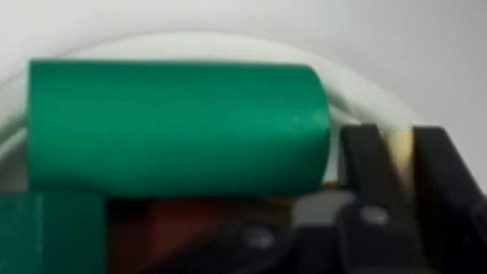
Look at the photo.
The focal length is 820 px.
Is the green cylinder narrow enough for the robot's fingers, which open to 1 centimeter?
a: Yes b: No
b
Does the green cylinder need to be pushed right or left to be horizontally centred in the photo?
a: left b: right
b
